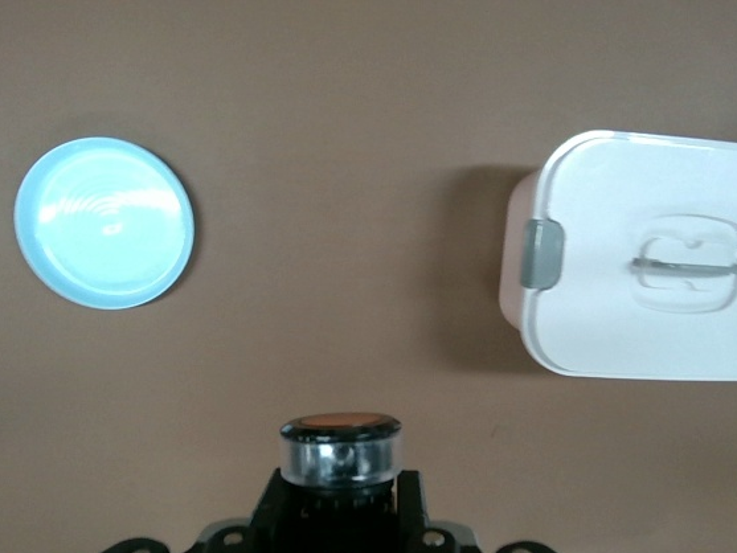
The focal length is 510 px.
In this image, is the light-blue plate narrower than 40 centimeters? Answer: Yes
What's the z-distance of the light-blue plate from the camera? Tell me briefly. Answer: That's 57.1 centimeters.
How far are the light-blue plate at column 105, row 222 and the orange switch at column 340, row 457 from each other? Tell me briefly. Answer: Roughly 54.4 centimeters.
